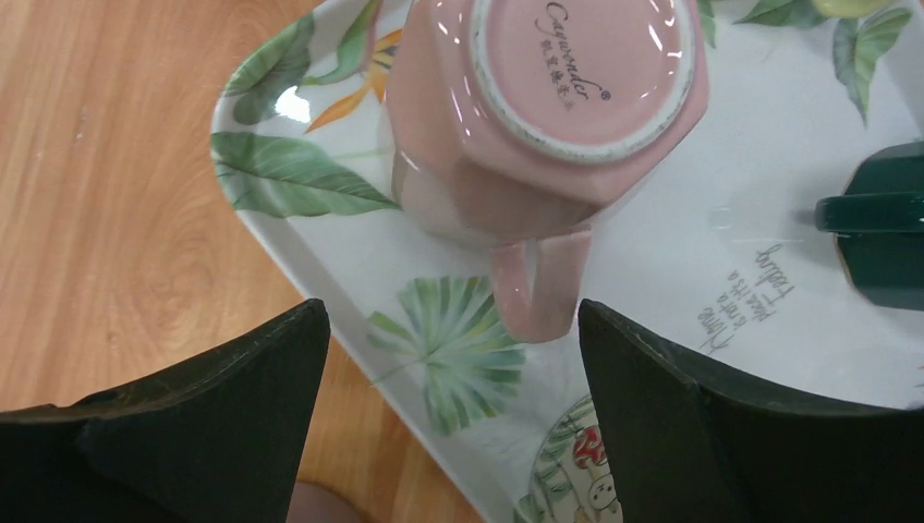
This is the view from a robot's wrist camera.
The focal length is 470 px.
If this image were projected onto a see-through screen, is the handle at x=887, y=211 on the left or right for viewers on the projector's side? right
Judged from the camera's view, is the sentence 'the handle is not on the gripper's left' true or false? true
